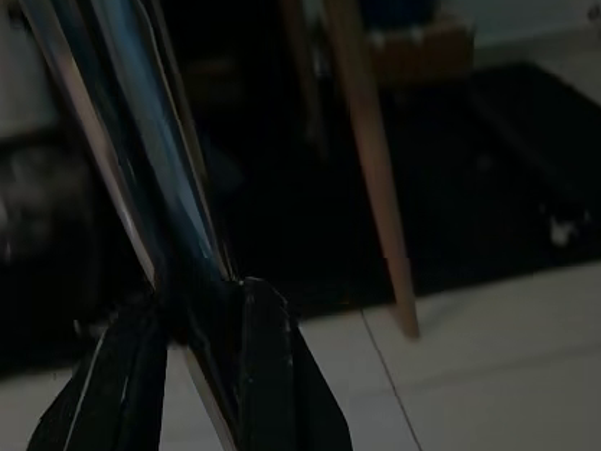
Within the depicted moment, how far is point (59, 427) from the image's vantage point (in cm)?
7.1

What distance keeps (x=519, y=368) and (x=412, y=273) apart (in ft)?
0.840

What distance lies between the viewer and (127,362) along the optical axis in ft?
0.271

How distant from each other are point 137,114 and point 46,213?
4.141 ft

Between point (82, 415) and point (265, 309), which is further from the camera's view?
point (265, 309)

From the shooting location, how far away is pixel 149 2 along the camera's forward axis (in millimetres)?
85

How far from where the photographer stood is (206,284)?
0.096 metres

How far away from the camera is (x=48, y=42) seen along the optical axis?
81 millimetres

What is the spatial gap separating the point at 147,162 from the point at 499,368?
3.084 ft

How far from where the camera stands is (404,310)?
0.958 meters

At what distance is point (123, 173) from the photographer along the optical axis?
0.288ft

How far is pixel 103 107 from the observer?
0.277ft

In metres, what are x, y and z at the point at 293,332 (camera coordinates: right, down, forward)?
(-0.001, 0.017, 0.094)

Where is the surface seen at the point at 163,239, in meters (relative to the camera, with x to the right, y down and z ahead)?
(-0.022, 0.002, 0.091)

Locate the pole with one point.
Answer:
(105, 77)

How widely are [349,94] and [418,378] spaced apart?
45.6 centimetres

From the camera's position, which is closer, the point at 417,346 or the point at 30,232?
the point at 417,346
